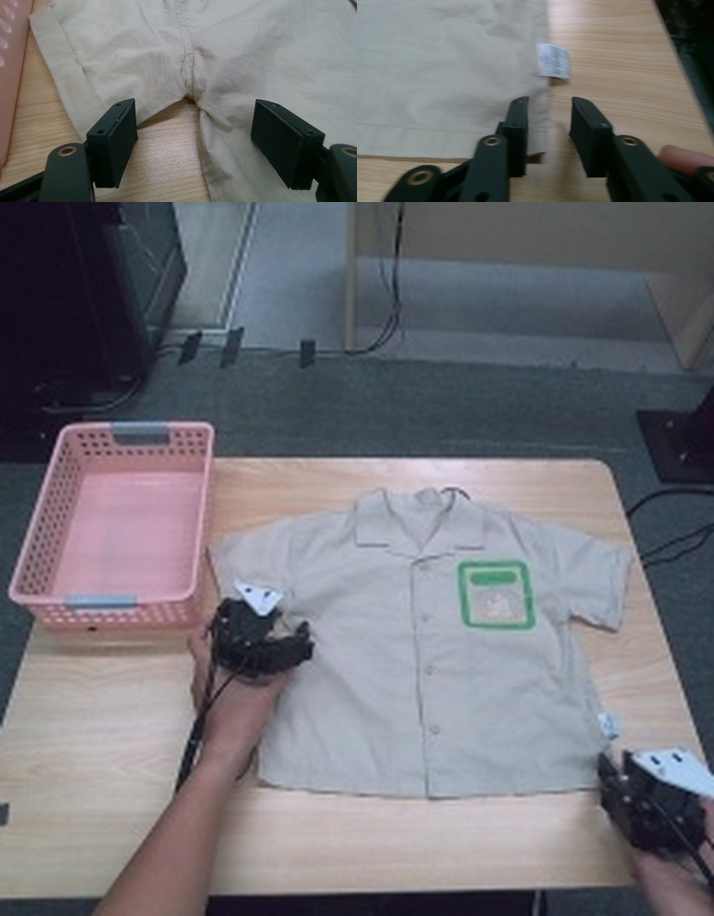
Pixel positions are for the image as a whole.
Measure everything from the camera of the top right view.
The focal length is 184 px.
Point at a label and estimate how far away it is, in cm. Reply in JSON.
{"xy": [552, 61], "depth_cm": 14.1}
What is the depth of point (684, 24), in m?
1.289
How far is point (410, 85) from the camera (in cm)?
12.7
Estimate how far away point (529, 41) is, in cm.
15.5
